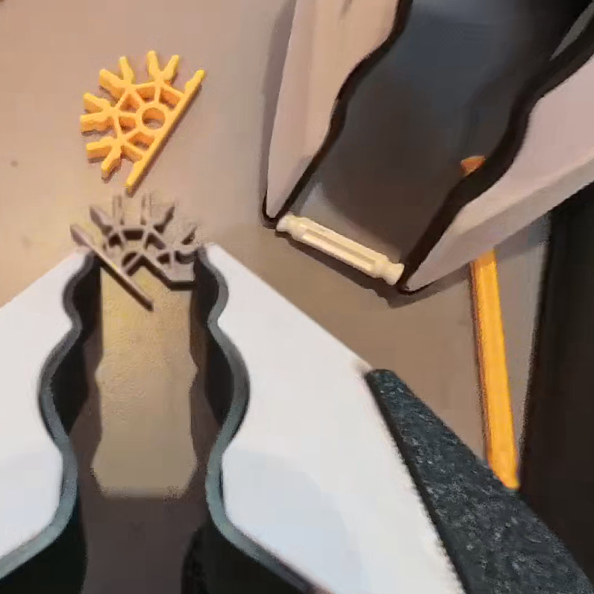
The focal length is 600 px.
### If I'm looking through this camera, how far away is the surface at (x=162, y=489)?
From the lens, the surface at (x=162, y=489) is about 14.4 centimetres away.

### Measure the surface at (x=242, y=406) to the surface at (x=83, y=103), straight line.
The distance separating the surface at (x=242, y=406) and the surface at (x=83, y=103) is roughly 10.8 centimetres.

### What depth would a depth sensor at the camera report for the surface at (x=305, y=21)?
The surface at (x=305, y=21) sits 13.3 centimetres from the camera.

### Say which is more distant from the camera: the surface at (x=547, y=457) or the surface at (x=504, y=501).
Between the surface at (x=547, y=457) and the surface at (x=504, y=501), the more distant from the lens is the surface at (x=547, y=457).

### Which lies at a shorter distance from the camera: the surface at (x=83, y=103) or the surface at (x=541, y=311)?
Between the surface at (x=83, y=103) and the surface at (x=541, y=311), the one that comes first in depth is the surface at (x=83, y=103).

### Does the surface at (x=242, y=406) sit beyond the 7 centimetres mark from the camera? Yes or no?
yes

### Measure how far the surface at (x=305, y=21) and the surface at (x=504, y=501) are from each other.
The actual distance between the surface at (x=305, y=21) and the surface at (x=504, y=501) is close to 10.1 centimetres.

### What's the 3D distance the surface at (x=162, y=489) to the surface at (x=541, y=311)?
Going straight from the surface at (x=162, y=489) to the surface at (x=541, y=311) covers 11.2 centimetres.

